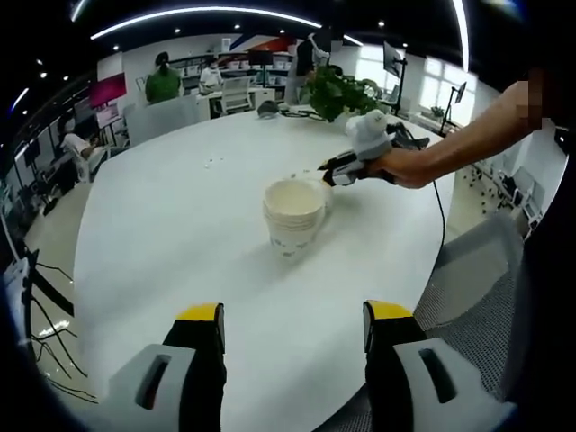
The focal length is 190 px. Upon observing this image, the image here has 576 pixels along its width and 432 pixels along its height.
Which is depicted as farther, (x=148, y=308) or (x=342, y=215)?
(x=342, y=215)

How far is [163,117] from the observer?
29.24 inches

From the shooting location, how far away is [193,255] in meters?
0.279

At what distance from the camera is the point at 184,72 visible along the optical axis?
9.141 feet

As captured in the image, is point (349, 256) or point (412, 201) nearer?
point (349, 256)

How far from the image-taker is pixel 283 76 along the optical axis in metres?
4.354

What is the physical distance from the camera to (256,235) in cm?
32.2

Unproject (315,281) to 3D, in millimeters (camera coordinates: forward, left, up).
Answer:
(263, -31, -95)

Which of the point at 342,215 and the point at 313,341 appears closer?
the point at 313,341

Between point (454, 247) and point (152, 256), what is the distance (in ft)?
1.952

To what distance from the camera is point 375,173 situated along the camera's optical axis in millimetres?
332

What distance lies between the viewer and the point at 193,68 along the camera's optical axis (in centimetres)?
289.7

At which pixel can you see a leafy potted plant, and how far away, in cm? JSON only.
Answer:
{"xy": [335, 90], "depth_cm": 64.4}

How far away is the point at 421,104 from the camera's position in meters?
3.466

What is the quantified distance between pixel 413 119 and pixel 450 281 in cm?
367.6

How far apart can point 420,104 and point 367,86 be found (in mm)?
4697

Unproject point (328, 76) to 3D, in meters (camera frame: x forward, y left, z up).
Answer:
(0.665, -0.151, 0.611)

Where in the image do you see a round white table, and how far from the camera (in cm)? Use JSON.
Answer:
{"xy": [171, 225], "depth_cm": 32.2}

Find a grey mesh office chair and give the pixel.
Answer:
[472, 270]

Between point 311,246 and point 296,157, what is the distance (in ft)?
1.081
